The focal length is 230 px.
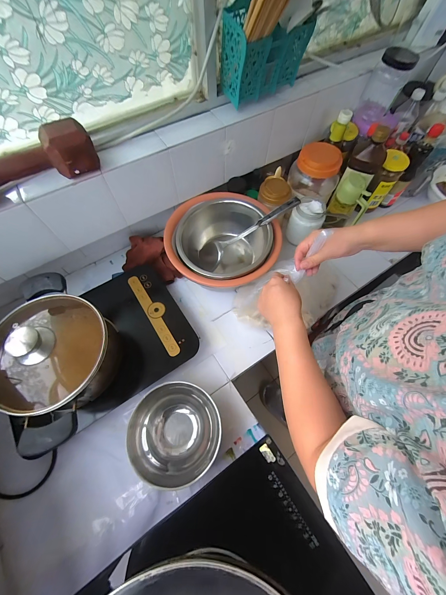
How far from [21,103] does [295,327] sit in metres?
0.603

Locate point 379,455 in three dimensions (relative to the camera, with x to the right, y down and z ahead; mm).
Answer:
(131, 132, 193)

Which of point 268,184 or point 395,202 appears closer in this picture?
point 268,184

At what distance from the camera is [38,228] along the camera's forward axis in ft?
1.560

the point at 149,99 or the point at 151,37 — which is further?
the point at 149,99

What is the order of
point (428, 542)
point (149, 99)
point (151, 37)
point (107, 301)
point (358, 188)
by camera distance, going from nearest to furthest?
point (428, 542), point (151, 37), point (149, 99), point (358, 188), point (107, 301)

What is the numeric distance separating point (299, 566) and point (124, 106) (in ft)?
3.310

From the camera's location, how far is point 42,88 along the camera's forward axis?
0.397m

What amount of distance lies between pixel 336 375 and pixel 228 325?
0.304 m

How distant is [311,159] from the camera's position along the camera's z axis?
61.9 centimetres

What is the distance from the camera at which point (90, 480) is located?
0.465 metres

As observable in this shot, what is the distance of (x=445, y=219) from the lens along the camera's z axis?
35.2cm

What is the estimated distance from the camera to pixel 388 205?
78.9 cm

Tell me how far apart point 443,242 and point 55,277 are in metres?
0.640

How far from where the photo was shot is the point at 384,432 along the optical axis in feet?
0.729

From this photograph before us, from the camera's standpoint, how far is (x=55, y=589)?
38.2cm

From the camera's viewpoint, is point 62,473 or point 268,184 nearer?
point 62,473

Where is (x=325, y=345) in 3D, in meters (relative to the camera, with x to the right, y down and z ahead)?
(0.228, 0.108, 0.513)

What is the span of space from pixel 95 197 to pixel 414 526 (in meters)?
0.642

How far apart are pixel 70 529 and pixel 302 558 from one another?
46.2 cm

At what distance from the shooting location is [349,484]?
201 mm

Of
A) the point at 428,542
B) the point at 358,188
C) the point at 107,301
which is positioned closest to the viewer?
the point at 428,542

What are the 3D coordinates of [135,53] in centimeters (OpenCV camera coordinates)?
(-16.5, -45.9, 43.3)
